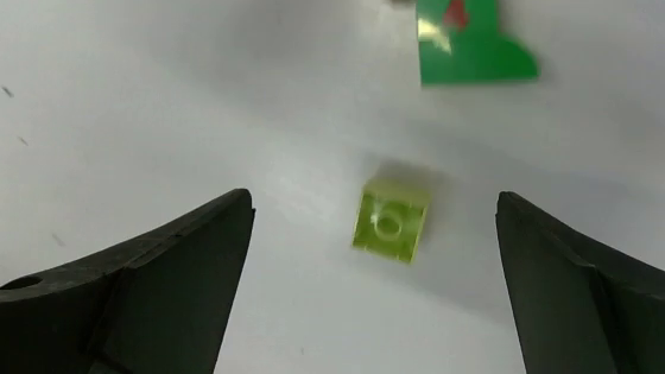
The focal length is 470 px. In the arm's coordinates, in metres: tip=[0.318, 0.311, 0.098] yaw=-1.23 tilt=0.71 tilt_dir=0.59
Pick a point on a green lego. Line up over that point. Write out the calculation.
Green lego: at (394, 208)
Going straight down, the gripper lands at: (416, 151)
Error right in the picture ≈ -0.007 m
Error up in the picture ≈ -0.023 m
Picture right, in the arm's axes = (cos(yaw), sin(yaw)) = (cos(-1.23), sin(-1.23)) = (0.334, -0.942)
Picture up, in the arm's axes = (-sin(yaw), cos(yaw)) = (0.942, 0.334)
Move = error right · picture right + error up · picture up = -0.007 · (0.334, -0.942) + (-0.023) · (0.942, 0.334) = (-0.024, -0.001) m
New position = tip + move = (0.318, 0.311) + (-0.024, -0.001) = (0.294, 0.310) m
Distance to move = √((-0.024)² + (-0.001)²) = 0.024 m
Lined up already (within 0.02 m)? 0.024 ≥ 0.02, so no
